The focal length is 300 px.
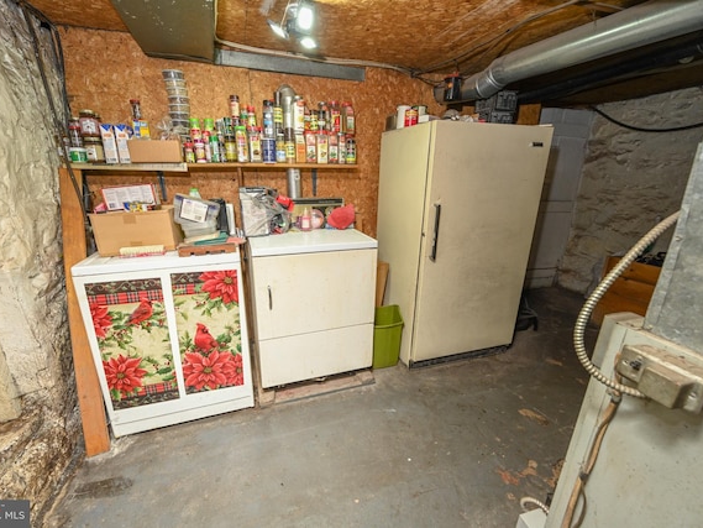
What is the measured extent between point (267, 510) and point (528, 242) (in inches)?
89.8

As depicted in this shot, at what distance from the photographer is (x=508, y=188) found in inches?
80.5

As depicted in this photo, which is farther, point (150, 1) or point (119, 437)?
point (119, 437)

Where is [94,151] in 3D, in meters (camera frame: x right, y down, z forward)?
(-1.43, -0.62, 1.60)

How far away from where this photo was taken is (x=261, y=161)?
2005mm

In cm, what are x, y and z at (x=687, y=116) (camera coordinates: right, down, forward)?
(292, -128, 274)

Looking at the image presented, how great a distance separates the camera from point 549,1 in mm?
1480

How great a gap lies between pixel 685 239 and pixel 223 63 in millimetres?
2373

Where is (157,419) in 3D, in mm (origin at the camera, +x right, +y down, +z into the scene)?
(-1090, 872, 1632)

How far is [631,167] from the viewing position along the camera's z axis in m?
3.17

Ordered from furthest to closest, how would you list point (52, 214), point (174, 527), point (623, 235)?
1. point (623, 235)
2. point (52, 214)
3. point (174, 527)

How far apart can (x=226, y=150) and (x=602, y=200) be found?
3.91m

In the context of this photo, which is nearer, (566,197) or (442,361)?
(442,361)

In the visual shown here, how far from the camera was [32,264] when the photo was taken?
4.28ft

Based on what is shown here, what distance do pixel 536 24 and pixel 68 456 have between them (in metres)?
3.34

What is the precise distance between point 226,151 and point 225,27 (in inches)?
26.0

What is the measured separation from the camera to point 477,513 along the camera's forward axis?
1.33m

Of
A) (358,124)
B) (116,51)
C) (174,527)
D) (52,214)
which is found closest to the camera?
(174,527)

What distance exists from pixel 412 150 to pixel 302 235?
0.92 meters

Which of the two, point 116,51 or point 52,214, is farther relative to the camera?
point 116,51

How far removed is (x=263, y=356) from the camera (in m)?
1.83

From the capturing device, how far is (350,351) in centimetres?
205

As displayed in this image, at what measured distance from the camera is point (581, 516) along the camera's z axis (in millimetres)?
850
